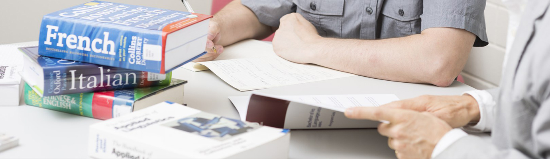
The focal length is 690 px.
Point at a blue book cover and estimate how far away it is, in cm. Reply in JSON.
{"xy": [82, 76], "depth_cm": 98.9}
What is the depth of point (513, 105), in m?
0.841
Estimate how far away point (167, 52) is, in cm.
98.0
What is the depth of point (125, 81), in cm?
102.1
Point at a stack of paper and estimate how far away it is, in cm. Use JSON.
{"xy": [263, 68], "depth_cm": 132.5}
